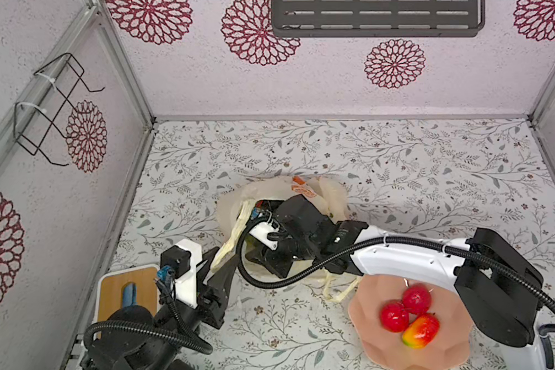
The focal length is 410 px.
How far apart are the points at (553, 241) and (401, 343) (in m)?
0.46
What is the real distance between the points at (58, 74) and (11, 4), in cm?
13.8
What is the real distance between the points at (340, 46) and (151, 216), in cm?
65.4
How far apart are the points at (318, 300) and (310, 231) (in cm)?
28.8
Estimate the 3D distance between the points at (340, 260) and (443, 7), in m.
0.65
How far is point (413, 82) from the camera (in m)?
1.20
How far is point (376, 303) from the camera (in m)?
0.85
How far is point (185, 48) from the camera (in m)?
1.09
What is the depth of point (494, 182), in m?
1.09
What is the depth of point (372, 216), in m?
1.02
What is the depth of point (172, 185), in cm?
108.2
